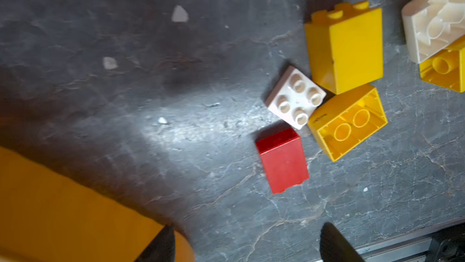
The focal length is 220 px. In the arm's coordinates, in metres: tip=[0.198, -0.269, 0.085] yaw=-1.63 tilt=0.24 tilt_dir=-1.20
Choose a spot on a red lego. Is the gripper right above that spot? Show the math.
Red lego: pixel (281, 155)
Going straight down, the gripper lands at: (223, 145)
Gap right in the picture ≈ 0.040 m
Gap up in the picture ≈ -0.004 m
Picture right, in the arm's axes = (cos(yaw), sin(yaw)) = (cos(-1.63), sin(-1.63)) = (-0.059, -0.998)
Picture up, in the arm's axes = (-sin(yaw), cos(yaw)) = (0.998, -0.059)
Move = gap right × picture right + gap up × picture up = 0.040 × (-0.059, -0.998) + (-0.004) × (0.998, -0.059) = (-0.006, -0.040) m
Goal = tip + move = (0.198, -0.269) + (-0.006, -0.040) = (0.192, -0.309) m
Length of the move = √((-0.006)² + (-0.040)²) = 0.040 m
Lined up (within 0.02 m)? 0.040 ≥ 0.02, so no
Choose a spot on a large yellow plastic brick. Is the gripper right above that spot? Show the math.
Large yellow plastic brick: pixel (343, 33)
Going straight down, the gripper lands at: (223, 145)
Gap right in the picture ≈ 0.065 m
Gap up in the picture ≈ 0.075 m
Picture right, in the arm's axes = (cos(yaw), sin(yaw)) = (cos(-1.63), sin(-1.63)) = (-0.059, -0.998)
Picture up, in the arm's axes = (-sin(yaw), cos(yaw)) = (0.998, -0.059)
Move = gap right × picture right + gap up × picture up = 0.065 × (-0.059, -0.998) + 0.075 × (0.998, -0.059) = (0.071, -0.069) m
Goal = tip + move = (0.198, -0.269) + (0.071, -0.069) = (0.269, -0.338) m
Length of the move = √(0.071² + (-0.069)²) = 0.099 m
Lined up (within 0.02 m)? 0.099 ≥ 0.02, so no
